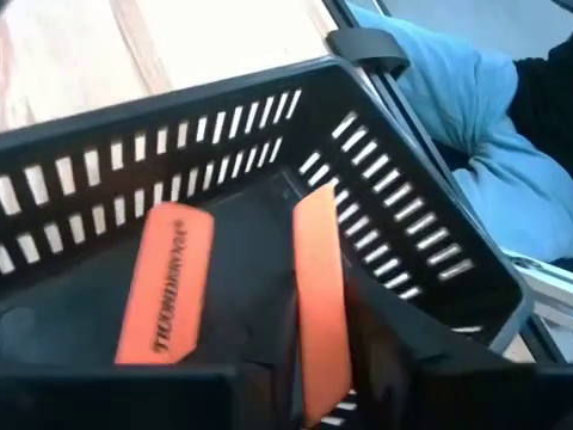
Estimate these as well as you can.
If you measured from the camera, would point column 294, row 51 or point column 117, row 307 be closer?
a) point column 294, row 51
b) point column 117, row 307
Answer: b)
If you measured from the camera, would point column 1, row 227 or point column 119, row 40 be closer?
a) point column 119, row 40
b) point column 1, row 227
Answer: b)
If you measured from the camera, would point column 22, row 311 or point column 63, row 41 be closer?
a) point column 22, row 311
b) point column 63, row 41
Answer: a)
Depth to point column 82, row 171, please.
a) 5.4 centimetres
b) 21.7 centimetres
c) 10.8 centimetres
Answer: c)
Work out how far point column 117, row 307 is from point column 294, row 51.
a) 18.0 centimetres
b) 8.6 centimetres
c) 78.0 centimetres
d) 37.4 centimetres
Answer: a)
